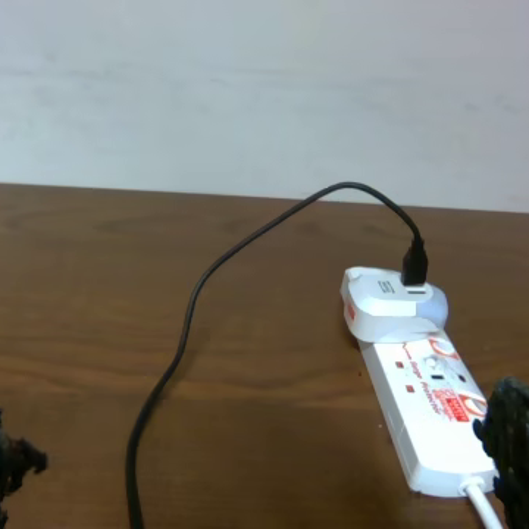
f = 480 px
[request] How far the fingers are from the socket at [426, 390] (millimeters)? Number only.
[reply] 253
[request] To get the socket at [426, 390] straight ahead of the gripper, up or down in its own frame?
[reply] down
